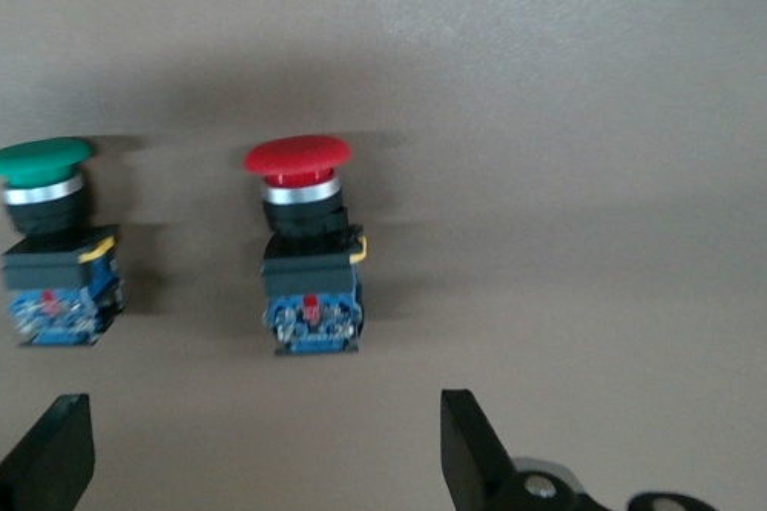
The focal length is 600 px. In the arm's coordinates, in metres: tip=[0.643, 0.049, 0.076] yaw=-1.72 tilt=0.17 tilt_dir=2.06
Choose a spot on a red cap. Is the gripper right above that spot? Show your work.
Red cap: at (293, 161)
Going straight down, the gripper lands at: (297, 309)
Error right in the image ~ 0.000 m
Error up in the image ~ 0.057 m
Image right, in the arm's axes = (cos(yaw), sin(yaw)) = (cos(-1.72), sin(-1.72)) = (-0.149, -0.989)
Image up, in the arm's axes = (-sin(yaw), cos(yaw)) = (0.989, -0.149)
Move = error right * image right + error up * image up = 0.000 * (-0.149, -0.989) + 0.057 * (0.989, -0.149) = (0.056, -0.008) m
Target = tip + move = (0.643, 0.049) + (0.056, -0.008) = (0.699, 0.041) m
Distance to move = sqrt(0.056**2 + (-0.008)**2) = 0.057 m
Lined up (within 0.02 m)? 0.057 >= 0.02, so no
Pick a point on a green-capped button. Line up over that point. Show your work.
Green-capped button: at (31, 164)
Going straight down, the gripper lands at: (297, 309)
Error right in the image ~ -0.098 m
Error up in the image ~ 0.055 m
Image right, in the arm's axes = (cos(yaw), sin(yaw)) = (cos(-1.72), sin(-1.72)) = (-0.149, -0.989)
Image up, in the arm's axes = (-sin(yaw), cos(yaw)) = (0.989, -0.149)
Move = error right * image right + error up * image up = -0.098 * (-0.149, -0.989) + 0.055 * (0.989, -0.149) = (0.069, 0.089) m
Target = tip + move = (0.643, 0.049) + (0.069, 0.089) = (0.712, 0.138) m
Distance to move = sqrt(0.069**2 + 0.089**2) = 0.113 m
Lined up before moving (within 0.02 m)? 0.113 >= 0.02, so no
